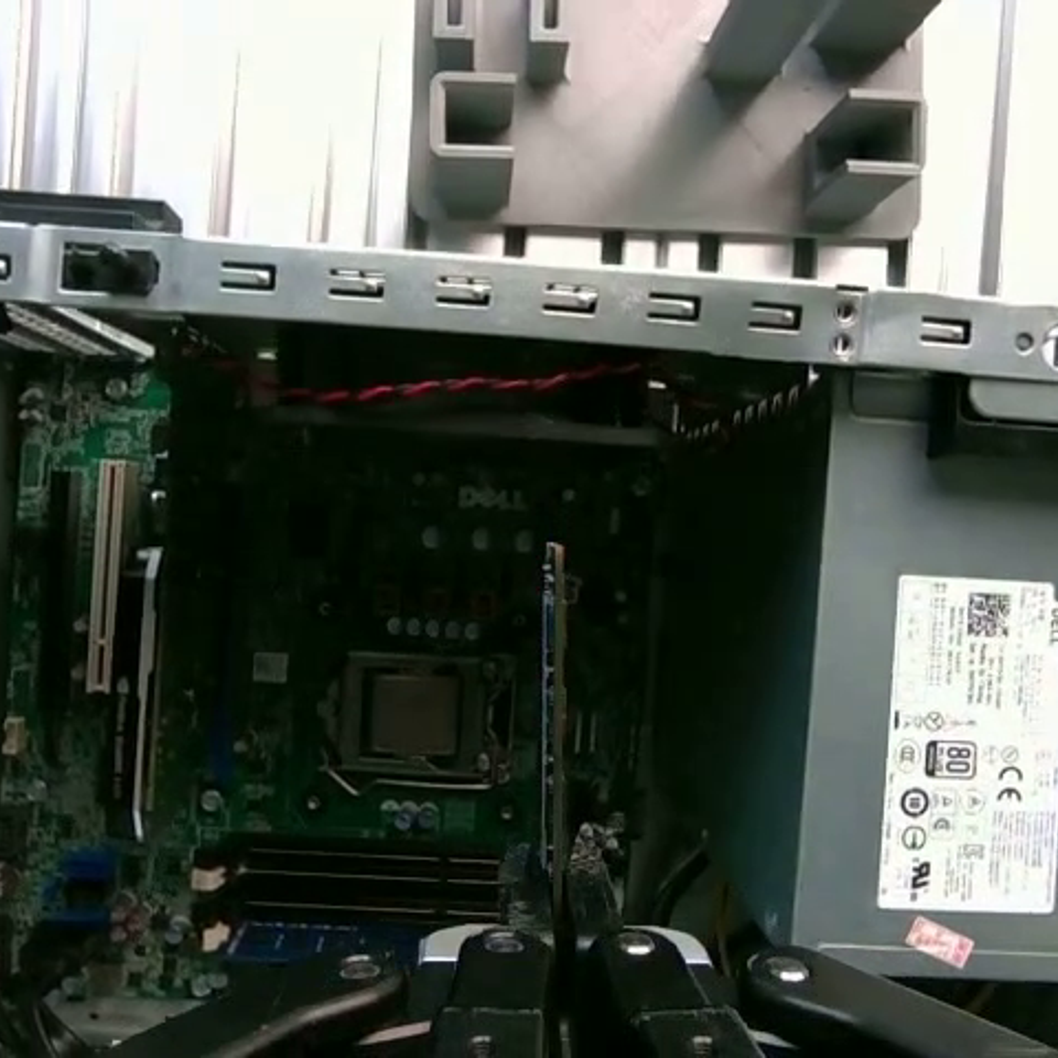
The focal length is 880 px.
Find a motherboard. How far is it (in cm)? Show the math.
Position in the image: (292, 715)
Edge pixels: (8, 674), (639, 728)
Size in the image = √((639 − 8)² + (728 − 674)²) = 633 px
True size ≈ 24.3 cm
Depth = focal length × true size / size in the image = 880 × 24.3 / 633 = 33.8 cm
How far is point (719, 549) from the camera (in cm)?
28.4
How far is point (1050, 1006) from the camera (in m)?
0.240
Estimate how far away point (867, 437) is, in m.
0.200
